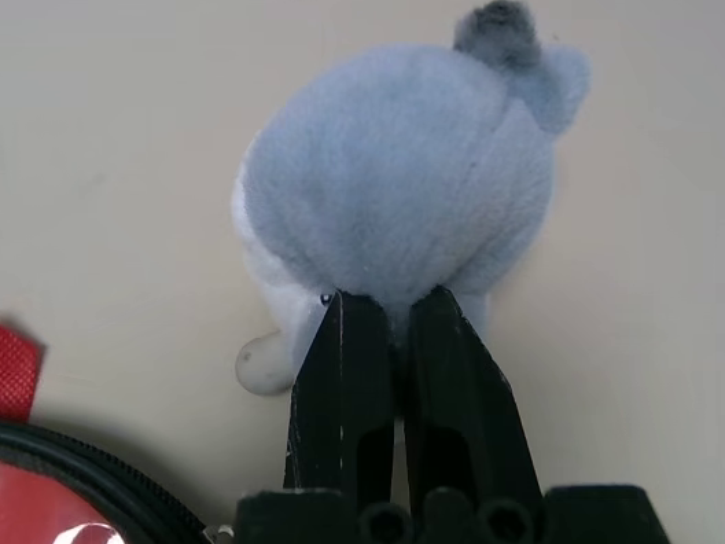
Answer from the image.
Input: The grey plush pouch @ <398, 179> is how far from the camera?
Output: 4.6 inches
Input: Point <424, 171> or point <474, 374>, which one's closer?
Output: point <474, 374>
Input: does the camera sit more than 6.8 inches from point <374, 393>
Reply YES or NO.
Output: NO
